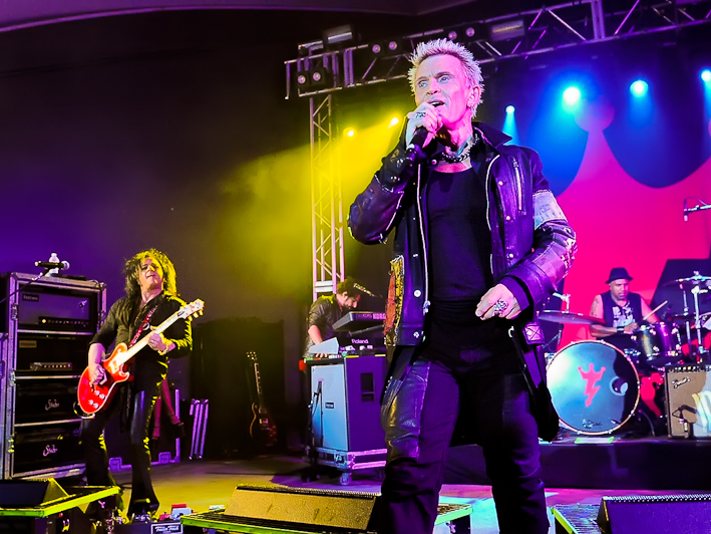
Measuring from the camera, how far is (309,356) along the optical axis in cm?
683

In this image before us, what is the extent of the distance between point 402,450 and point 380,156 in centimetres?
764

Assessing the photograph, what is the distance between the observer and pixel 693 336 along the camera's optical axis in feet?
23.3

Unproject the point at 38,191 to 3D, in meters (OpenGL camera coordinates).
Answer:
(-3.49, 0.83, -7.25)

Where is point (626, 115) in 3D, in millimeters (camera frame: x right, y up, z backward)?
(3549, 1978, -8535)

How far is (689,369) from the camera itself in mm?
5328

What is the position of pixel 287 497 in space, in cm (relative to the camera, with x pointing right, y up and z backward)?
(-29, -97, -276)

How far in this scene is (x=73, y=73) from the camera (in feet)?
25.7

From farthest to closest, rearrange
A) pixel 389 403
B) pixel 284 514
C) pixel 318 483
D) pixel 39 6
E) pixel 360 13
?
1. pixel 360 13
2. pixel 39 6
3. pixel 318 483
4. pixel 284 514
5. pixel 389 403

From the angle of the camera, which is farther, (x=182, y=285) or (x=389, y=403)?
(x=182, y=285)

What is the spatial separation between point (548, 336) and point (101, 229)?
566cm

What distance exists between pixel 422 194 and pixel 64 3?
7.36 meters

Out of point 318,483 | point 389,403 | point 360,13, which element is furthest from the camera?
point 360,13

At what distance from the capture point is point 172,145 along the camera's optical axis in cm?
857

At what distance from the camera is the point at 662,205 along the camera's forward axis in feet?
27.2

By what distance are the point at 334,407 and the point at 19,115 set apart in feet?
15.6

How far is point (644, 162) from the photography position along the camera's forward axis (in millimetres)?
8424

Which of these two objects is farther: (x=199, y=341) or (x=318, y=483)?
(x=199, y=341)

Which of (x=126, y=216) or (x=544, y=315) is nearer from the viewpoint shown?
(x=544, y=315)

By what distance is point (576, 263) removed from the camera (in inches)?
337

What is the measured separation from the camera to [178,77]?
8751mm

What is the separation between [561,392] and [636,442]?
37.0 inches

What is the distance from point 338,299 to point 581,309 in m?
3.36
